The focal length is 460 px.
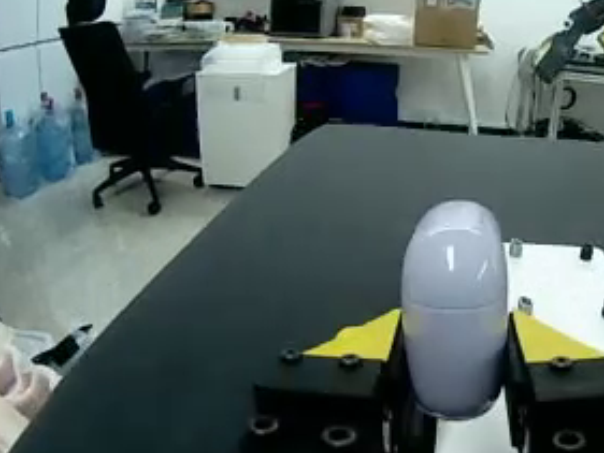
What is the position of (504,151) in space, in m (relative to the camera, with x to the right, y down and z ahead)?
(0.286, -0.105, 0.593)

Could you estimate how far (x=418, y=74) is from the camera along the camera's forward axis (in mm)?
2861

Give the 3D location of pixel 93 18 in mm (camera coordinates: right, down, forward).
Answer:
(-996, -815, 1718)

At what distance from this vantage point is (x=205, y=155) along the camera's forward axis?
237.8 centimetres

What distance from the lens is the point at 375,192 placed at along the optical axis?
48.6cm

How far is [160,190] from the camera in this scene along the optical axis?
2.509 metres

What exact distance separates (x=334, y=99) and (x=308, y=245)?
8.381 ft

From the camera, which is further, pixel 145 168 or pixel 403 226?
pixel 145 168

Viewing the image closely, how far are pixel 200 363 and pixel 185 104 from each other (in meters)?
2.425

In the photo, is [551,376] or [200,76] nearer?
[551,376]

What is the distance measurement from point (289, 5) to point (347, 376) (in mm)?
2798

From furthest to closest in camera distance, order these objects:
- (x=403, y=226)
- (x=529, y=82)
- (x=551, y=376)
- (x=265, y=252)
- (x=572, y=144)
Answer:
(x=529, y=82)
(x=572, y=144)
(x=403, y=226)
(x=265, y=252)
(x=551, y=376)

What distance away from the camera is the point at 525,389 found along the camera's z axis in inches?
3.02

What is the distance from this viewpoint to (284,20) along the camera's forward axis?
2.596 metres

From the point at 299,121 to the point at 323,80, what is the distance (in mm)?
295

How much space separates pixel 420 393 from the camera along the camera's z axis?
0.103 metres

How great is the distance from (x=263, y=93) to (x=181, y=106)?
618 mm

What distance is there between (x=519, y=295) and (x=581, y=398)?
9.69 inches

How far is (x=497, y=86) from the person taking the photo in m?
2.734

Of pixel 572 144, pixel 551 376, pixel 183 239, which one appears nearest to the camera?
pixel 551 376

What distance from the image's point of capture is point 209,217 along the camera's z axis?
2189mm

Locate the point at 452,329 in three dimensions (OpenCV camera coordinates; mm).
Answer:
(32, 23, 95)

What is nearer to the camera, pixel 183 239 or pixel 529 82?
pixel 183 239
